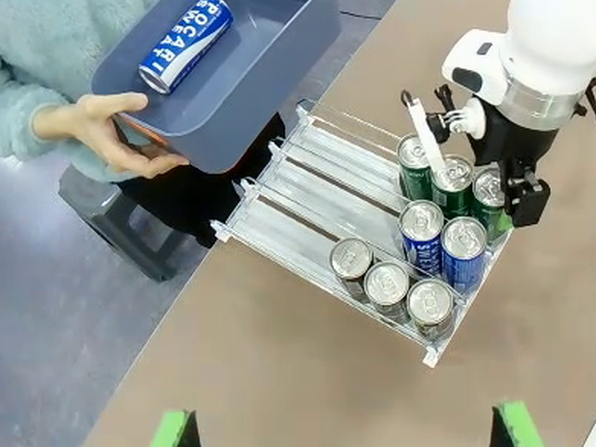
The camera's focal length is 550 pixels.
The distance of the dispenser located at x=316, y=170 from the spot at x=131, y=296 is about 1268 millimeters.
In camera coordinates, the dispenser located at x=316, y=170 has a depth of 833 millimeters.
The depth offset of the spot at x=384, y=3 relative to the spot at x=3, y=432 is 371 millimeters.
The depth of the spot at x=43, y=142 is 644 millimeters.
